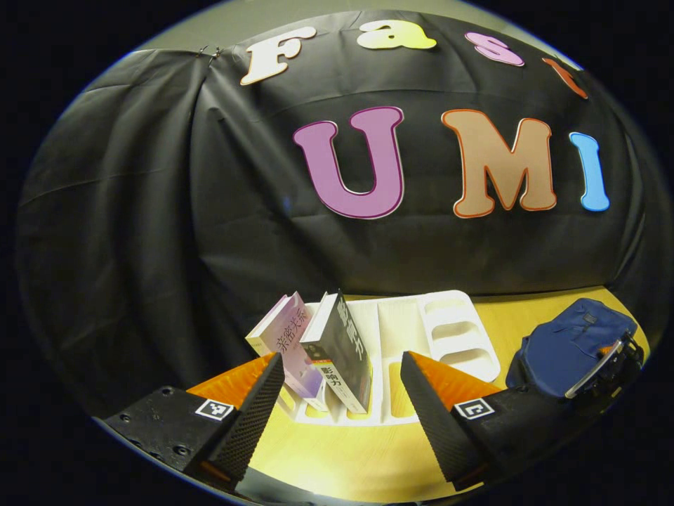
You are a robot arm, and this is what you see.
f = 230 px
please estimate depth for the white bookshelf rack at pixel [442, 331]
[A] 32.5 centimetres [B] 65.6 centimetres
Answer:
[A]
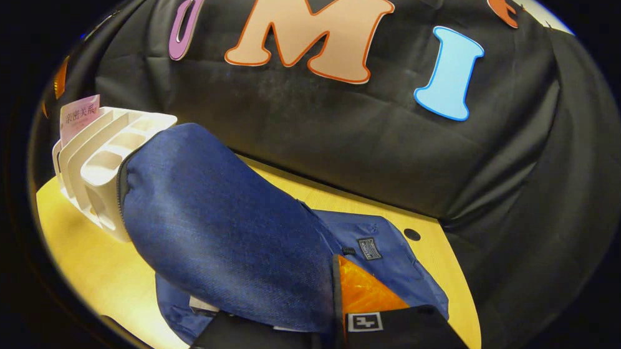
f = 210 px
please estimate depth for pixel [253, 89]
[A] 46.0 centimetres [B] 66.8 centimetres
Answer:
[A]
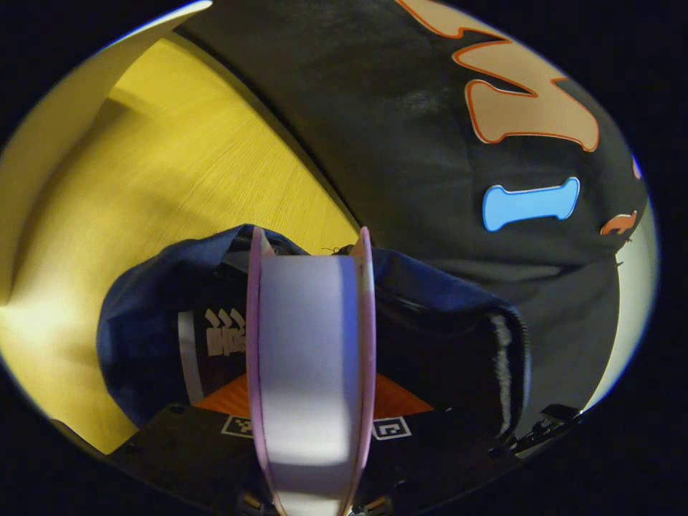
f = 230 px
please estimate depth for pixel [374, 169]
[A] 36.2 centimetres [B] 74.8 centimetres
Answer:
[A]
